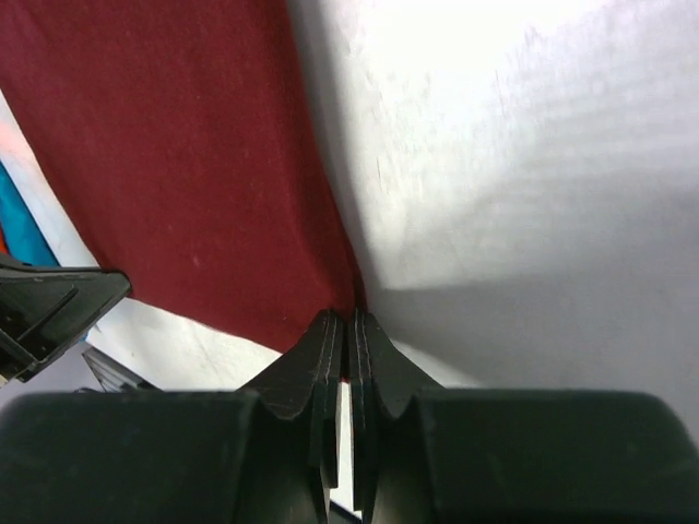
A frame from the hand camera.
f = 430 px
Q: I'd like the distance from the camera to the surface at [270, 243].
A: 15.7 cm
Q: Find the distance between the surface at [510, 240] and the camera.
A: 10.0 cm
Q: Estimate depth: the surface at [20, 459].
A: 3.0 cm
